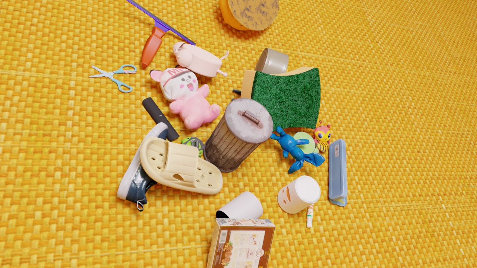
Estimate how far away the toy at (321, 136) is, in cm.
114.0
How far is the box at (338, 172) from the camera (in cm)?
109.5
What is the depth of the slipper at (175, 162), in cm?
85.0
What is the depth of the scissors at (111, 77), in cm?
97.9
